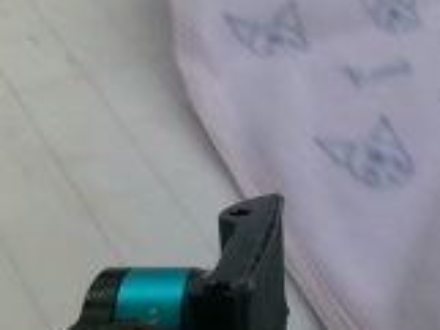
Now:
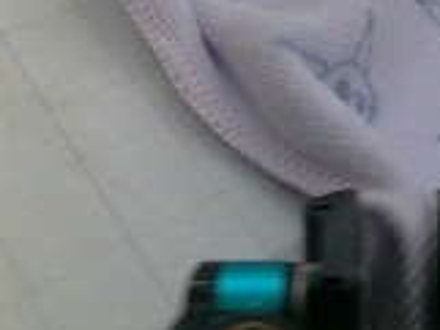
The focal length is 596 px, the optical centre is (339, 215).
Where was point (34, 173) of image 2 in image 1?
[48, 217]
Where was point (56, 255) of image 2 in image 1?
[68, 288]
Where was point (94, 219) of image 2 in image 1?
[101, 260]
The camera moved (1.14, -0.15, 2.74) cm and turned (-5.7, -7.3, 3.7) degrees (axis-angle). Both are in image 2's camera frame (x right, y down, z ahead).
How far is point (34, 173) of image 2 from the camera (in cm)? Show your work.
Match in image 1: (48, 217)
Lens distortion: small
With the camera's turn undone = (48, 217) rotated by (5.7, 7.3, -3.7) degrees = (135, 174)
Shift in x = 135 - 34 = 101 px
Pixels from centre = 135 - 339 = -204 px
Depth = (focal length * move right - pixels from centre * move ahead) / shift = (596 * 1.14 - (-204) * 2.74) / 101 = (679.44 - (-558.96)) / 101 = 1238.4 / 101 = 12.3 cm
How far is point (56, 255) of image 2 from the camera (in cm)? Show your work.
Match in image 1: (68, 288)
Lens distortion: small
With the camera's turn undone = (68, 288) rotated by (5.7, 7.3, -3.7) degrees = (160, 240)
Shift in x = 160 - 56 = 104 px
Pixels from centre = 160 - 339 = -179 px
Depth = (focal length * move right - pixels from centre * move ahead) / shift = (596 * 1.14 - (-179) * 2.74) / 104 = (679.44 - (-490.46)) / 104 = 1169.9 / 104 = 11.2 cm
